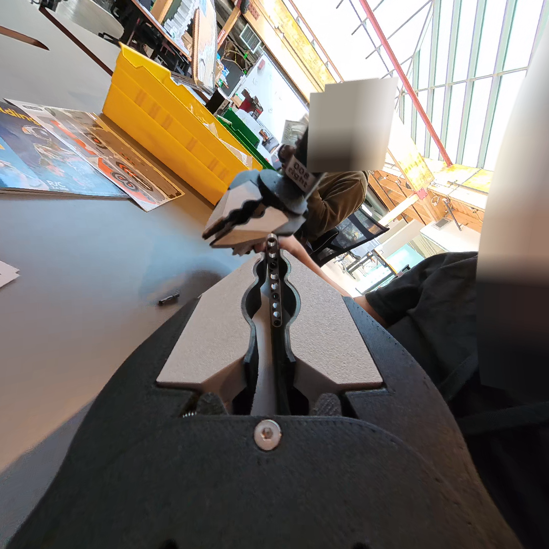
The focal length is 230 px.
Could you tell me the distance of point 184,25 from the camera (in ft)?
13.507

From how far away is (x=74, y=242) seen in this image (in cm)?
19.3

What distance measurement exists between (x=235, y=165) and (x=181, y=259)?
0.233 metres

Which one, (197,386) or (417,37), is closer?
(197,386)

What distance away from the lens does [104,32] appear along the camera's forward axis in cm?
329.2

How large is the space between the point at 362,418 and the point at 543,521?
272mm

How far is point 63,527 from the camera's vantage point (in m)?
0.039

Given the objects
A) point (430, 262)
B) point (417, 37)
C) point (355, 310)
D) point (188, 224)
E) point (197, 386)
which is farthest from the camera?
point (417, 37)

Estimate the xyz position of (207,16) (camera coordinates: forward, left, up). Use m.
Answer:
(0.983, 0.285, 1.102)

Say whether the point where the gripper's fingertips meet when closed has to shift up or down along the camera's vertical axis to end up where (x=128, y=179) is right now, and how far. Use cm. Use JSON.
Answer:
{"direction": "up", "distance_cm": 11.1}

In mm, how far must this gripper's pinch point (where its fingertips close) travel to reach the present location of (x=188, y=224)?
242

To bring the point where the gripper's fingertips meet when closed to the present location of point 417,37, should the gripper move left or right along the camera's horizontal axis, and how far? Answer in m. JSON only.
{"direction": "right", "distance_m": 3.098}

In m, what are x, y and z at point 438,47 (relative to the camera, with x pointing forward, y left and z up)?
(4.946, -3.515, 4.866)

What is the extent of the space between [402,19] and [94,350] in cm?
770.2

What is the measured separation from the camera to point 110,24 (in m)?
3.861

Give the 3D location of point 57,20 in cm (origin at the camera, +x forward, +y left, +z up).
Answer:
(52.7, 49.7, 58.1)

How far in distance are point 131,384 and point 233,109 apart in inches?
74.96

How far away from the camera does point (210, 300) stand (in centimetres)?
9.4

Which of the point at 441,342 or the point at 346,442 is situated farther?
the point at 441,342

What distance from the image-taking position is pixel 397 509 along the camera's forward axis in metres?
0.040

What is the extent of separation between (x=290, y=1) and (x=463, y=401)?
701.4cm

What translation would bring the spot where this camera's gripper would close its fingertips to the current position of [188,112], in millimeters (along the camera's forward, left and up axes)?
(221, 138, 249)

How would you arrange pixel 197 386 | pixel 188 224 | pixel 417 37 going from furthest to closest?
1. pixel 417 37
2. pixel 188 224
3. pixel 197 386

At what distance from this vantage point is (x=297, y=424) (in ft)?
0.170

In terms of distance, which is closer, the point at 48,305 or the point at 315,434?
the point at 315,434

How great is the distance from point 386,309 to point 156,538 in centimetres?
42.6

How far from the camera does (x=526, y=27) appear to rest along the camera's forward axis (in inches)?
143.11
